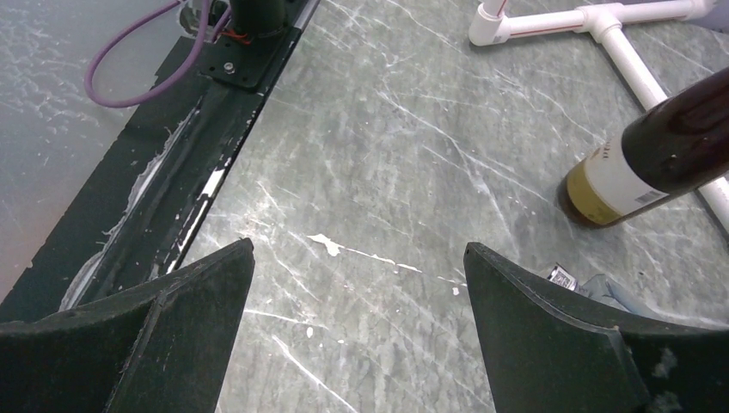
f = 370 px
If you want to line up with the wine bottle, is it a left or a right move?
(1) right
(2) left
-> 1
Please estimate how far the wine bottle lies ahead of the gripper tips along its pointing axis.
(1) 6.1cm
(2) 28.2cm
(3) 13.1cm
-> 3
